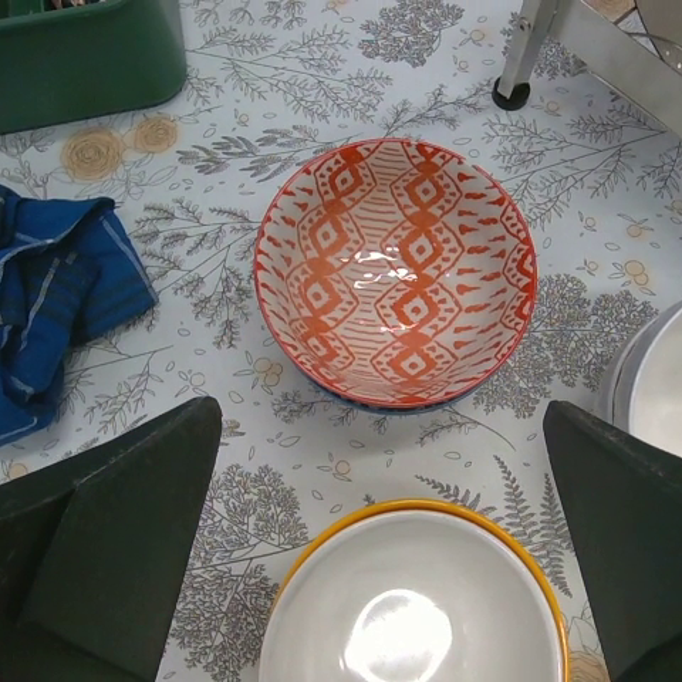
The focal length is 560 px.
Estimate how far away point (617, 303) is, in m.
0.318
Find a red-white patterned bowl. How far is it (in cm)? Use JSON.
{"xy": [395, 259], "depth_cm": 27.7}
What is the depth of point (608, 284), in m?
0.321
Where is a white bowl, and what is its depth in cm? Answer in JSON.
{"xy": [412, 590], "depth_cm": 25.4}
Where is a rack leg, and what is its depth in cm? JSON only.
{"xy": [529, 41], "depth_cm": 30.1}
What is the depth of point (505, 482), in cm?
29.3
